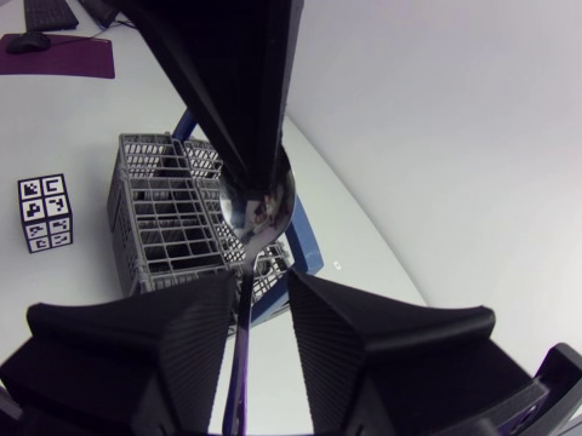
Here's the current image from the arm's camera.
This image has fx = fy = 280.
the point at x=302, y=57 camera range: 31.6 inches.
the point at x=63, y=93 depth estimate: 13.6 inches.
distance between the point at x=67, y=26 and the point at x=438, y=75: 40.8 inches.
